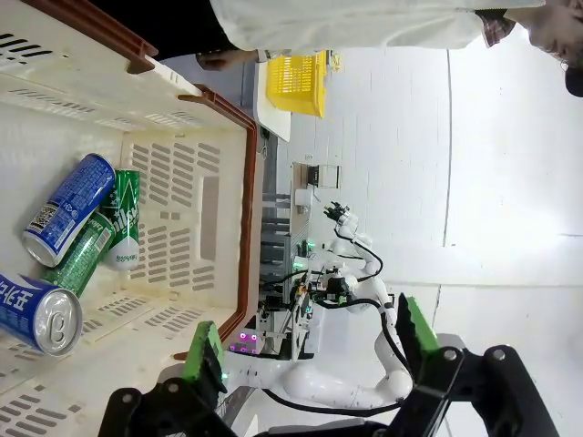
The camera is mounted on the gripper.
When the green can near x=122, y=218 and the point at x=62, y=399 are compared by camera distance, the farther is the green can near x=122, y=218.
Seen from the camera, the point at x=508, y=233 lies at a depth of 3823 millimeters.
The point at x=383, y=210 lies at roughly 4218 millimeters from the camera.
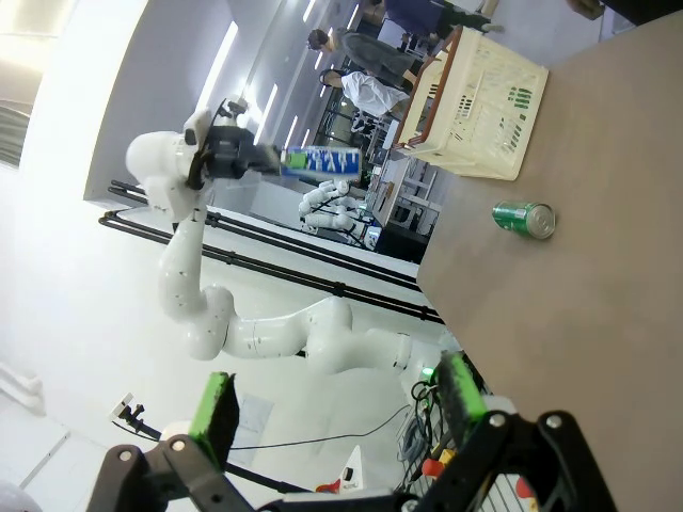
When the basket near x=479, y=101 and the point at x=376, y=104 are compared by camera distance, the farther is the point at x=376, y=104.
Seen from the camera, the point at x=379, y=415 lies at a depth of 2156 millimeters.
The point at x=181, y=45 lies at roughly 2127 millimeters from the camera.
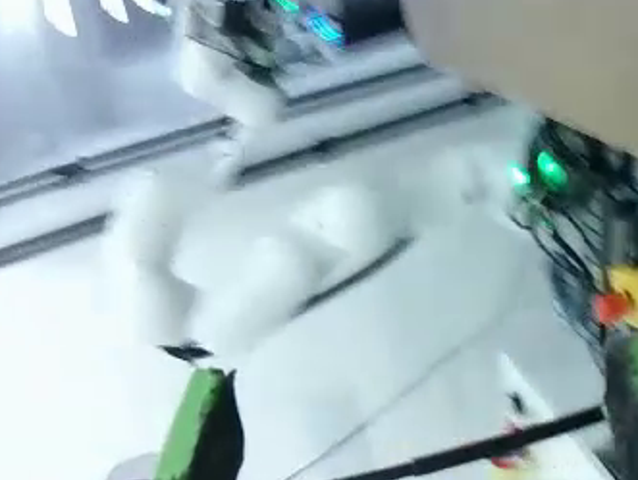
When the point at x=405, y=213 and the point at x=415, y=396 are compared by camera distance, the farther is the point at x=415, y=396.
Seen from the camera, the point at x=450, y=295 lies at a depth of 2245 millimeters.
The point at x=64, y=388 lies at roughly 2093 millimeters from the camera.
